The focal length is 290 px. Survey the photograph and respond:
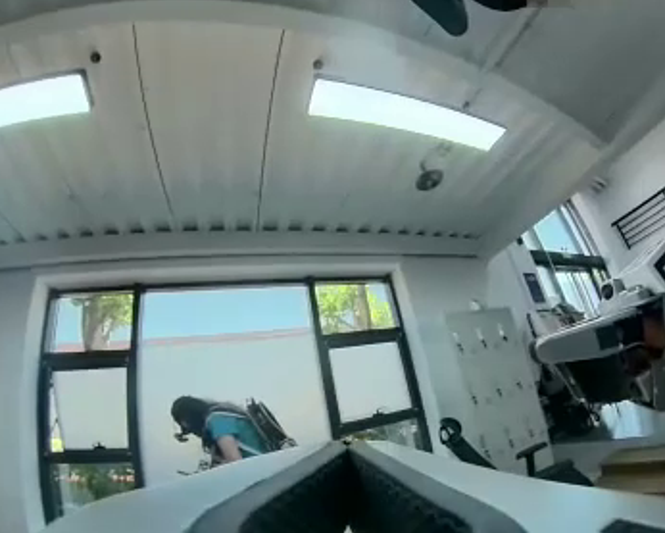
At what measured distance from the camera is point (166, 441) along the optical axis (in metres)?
2.01

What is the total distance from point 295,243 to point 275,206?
0.44 meters

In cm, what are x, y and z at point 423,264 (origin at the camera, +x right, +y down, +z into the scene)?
(103.5, -3.3, 319.8)

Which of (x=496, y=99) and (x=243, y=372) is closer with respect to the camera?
(x=496, y=99)

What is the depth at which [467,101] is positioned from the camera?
1741 mm

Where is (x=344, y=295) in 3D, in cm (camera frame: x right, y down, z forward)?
(13.6, 31.1, 310.9)

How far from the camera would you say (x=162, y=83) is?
4.426 feet

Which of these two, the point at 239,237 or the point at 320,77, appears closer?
the point at 320,77

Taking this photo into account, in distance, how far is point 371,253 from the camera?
2998 millimetres

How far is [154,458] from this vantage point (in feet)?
6.27

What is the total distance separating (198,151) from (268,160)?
47.5 centimetres

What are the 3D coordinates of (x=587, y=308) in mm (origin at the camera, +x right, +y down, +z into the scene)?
(4791, 676, 4321)

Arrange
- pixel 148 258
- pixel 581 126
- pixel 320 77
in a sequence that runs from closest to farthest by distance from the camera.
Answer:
pixel 320 77 → pixel 581 126 → pixel 148 258

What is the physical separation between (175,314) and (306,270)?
1.35 m

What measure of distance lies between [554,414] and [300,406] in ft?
9.53

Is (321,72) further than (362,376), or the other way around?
(362,376)

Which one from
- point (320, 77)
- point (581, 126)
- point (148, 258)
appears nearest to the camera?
point (320, 77)

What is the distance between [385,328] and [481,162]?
73.90 inches

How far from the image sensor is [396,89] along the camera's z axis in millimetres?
1645

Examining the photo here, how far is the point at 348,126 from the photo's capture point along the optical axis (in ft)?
6.09

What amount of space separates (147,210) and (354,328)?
2.22 meters

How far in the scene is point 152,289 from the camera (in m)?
2.58

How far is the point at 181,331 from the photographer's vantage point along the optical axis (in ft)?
8.22
